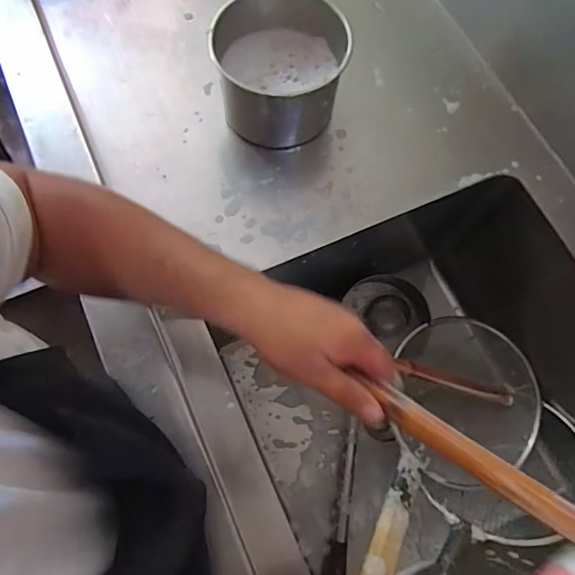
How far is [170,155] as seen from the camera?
2.152ft

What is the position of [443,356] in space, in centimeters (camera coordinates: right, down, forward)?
(27.2, 12.2, 83.6)

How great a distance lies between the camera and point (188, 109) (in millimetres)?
682

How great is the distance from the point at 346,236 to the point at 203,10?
0.43 m

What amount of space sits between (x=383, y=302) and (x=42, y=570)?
0.70 meters

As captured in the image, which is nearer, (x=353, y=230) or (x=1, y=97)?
(x=353, y=230)

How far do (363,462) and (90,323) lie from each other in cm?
52.0

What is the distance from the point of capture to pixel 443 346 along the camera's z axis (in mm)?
829

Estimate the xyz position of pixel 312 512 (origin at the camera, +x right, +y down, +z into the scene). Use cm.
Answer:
(4.0, 37.4, 76.7)

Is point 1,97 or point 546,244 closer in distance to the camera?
point 546,244

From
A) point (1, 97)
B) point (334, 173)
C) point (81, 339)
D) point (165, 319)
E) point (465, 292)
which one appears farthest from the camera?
point (1, 97)

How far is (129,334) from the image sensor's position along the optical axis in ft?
1.77

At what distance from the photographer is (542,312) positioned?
83.3cm

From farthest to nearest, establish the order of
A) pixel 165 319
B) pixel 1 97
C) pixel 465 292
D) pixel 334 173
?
1. pixel 1 97
2. pixel 465 292
3. pixel 334 173
4. pixel 165 319

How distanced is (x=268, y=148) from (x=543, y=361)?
1.963ft

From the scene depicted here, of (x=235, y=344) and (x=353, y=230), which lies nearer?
(x=353, y=230)

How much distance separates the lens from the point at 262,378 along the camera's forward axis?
32.76 inches

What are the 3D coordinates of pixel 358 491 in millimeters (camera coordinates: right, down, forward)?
(117, 342, 781)

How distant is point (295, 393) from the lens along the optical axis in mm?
831

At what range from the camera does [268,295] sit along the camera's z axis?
1.200ft

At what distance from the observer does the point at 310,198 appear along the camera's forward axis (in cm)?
64.2

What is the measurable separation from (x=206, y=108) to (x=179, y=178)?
4.83 inches

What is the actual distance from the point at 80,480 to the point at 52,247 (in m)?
0.20
